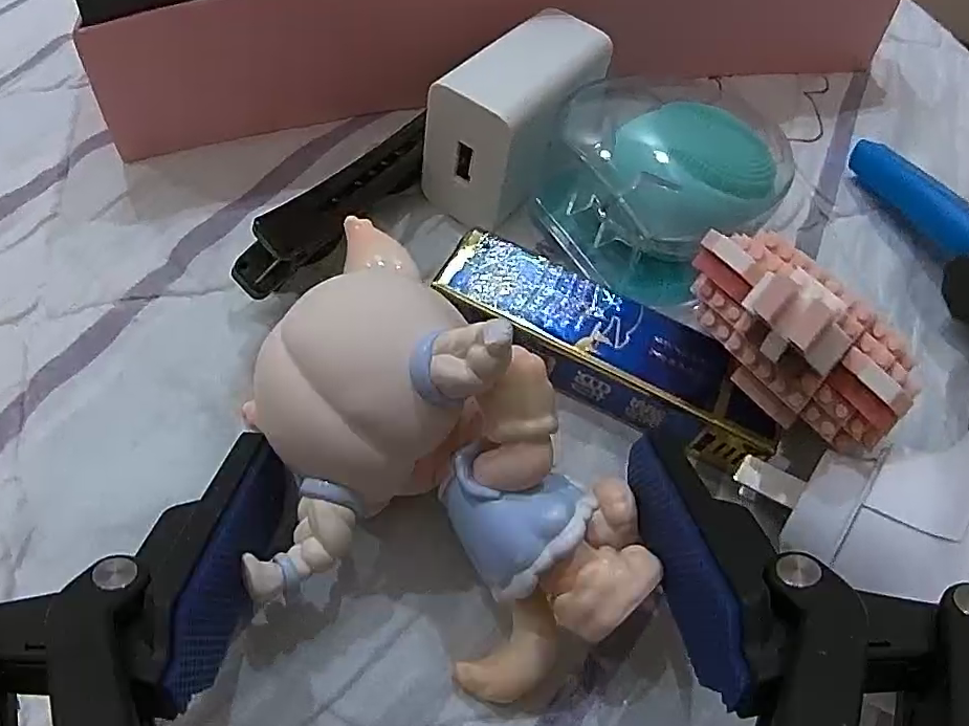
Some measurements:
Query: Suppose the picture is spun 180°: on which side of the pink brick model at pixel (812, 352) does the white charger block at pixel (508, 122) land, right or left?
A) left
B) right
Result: B)
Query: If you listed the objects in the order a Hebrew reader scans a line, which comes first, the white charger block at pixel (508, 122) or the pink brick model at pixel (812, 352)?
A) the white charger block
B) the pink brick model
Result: B)
